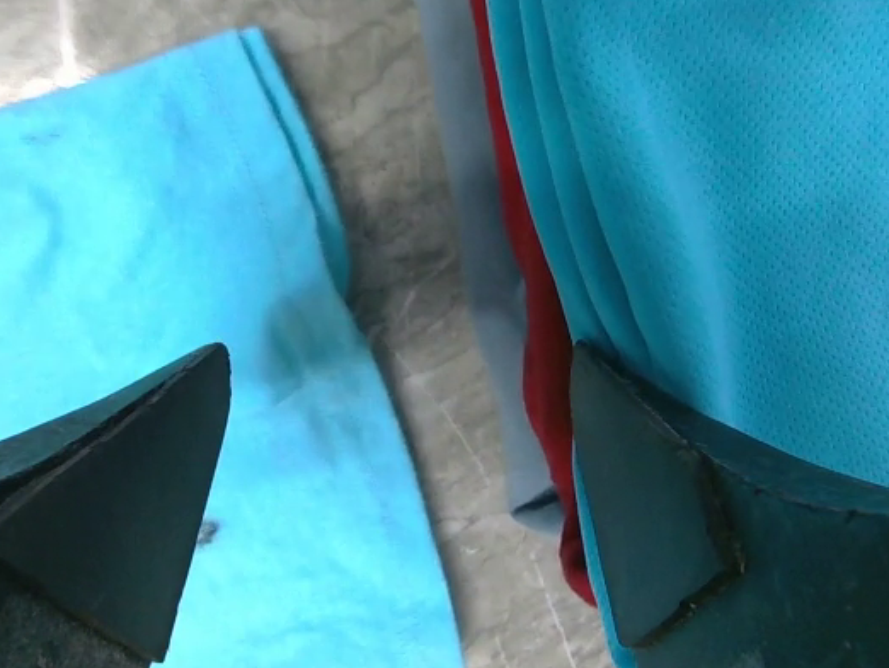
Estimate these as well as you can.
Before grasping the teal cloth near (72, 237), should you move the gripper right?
no
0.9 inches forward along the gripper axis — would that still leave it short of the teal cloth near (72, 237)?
yes
